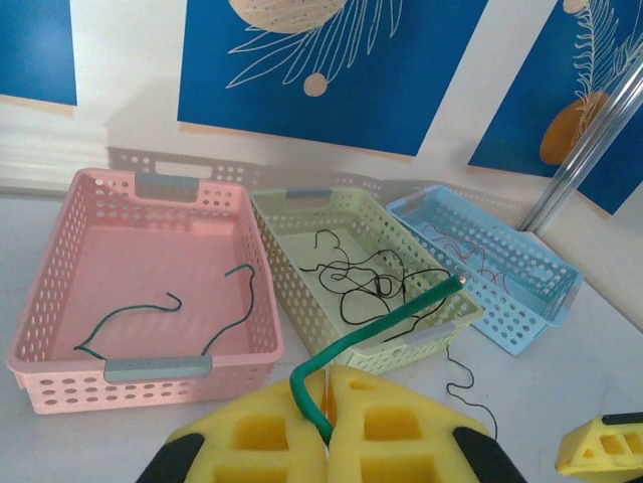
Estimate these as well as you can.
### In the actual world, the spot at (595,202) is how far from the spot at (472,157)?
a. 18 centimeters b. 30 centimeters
b.

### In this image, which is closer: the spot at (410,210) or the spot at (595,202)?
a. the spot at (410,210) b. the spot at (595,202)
a.

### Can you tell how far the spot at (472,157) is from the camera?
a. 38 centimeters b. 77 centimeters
b.

